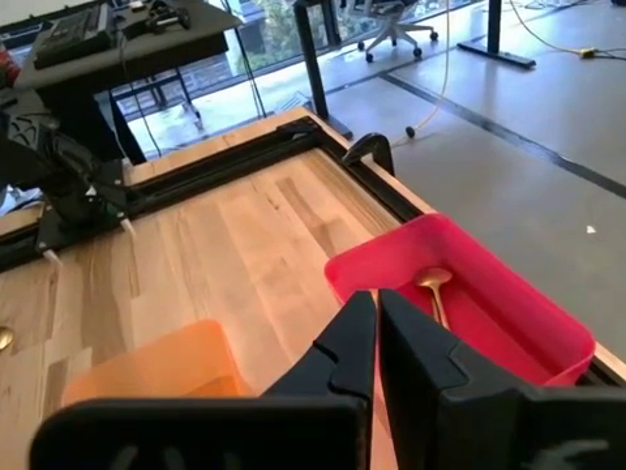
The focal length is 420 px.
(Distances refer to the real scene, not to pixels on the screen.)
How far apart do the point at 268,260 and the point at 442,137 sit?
203.8 centimetres

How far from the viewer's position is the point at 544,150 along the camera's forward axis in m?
2.002

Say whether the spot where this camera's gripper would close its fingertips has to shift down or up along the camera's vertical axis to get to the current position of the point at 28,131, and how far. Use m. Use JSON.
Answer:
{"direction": "up", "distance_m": 0.143}

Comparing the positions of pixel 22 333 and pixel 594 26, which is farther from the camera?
pixel 594 26

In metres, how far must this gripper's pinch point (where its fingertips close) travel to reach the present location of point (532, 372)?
0.273

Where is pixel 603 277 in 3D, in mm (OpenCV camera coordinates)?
(984, 144, 1378)

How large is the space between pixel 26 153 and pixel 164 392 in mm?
340

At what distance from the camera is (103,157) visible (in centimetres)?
94.3

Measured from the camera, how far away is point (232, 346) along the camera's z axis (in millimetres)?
412

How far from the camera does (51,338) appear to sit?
0.477 meters

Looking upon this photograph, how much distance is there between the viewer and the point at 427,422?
0.207 feet

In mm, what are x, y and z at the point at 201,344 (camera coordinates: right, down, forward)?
(-93, 92, 361)

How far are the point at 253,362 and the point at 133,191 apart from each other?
38.8 centimetres

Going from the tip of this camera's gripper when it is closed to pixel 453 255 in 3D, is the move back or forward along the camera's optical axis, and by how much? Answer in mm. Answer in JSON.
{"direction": "forward", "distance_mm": 282}

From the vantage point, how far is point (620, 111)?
2127mm

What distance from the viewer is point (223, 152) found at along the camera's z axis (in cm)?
70.6

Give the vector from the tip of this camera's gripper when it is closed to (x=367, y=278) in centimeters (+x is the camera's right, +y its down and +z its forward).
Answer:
(3.6, 2.3, 29.2)

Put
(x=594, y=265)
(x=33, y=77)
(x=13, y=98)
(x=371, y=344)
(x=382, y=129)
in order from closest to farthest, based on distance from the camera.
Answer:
(x=371, y=344) < (x=33, y=77) < (x=13, y=98) < (x=594, y=265) < (x=382, y=129)

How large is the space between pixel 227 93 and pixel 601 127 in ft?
8.493

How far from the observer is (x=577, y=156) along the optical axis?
1.919m

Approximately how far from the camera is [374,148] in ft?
1.951

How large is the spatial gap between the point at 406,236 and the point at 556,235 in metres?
1.447

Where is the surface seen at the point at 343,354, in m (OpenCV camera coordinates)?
(0.005, 0.020, 0.069)

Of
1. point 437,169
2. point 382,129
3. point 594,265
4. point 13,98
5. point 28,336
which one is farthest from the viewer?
point 382,129

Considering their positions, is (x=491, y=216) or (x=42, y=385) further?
(x=491, y=216)

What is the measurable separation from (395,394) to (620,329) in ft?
4.869

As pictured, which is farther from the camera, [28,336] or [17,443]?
[28,336]
